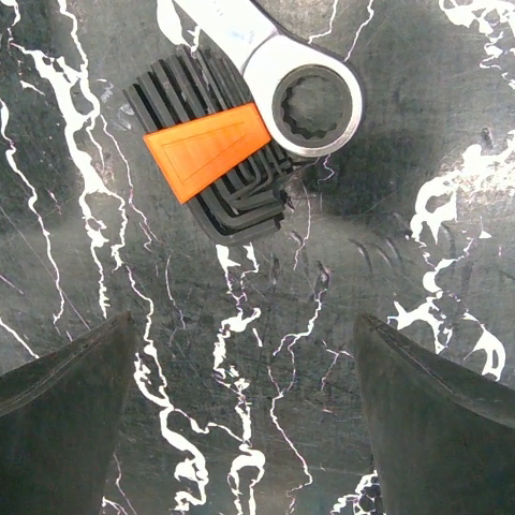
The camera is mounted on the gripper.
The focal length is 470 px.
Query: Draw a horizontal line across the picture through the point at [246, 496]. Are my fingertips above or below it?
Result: Above
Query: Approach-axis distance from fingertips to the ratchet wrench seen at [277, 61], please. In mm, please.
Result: 75
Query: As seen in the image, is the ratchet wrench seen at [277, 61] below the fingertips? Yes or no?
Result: No
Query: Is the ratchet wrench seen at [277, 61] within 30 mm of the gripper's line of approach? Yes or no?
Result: No
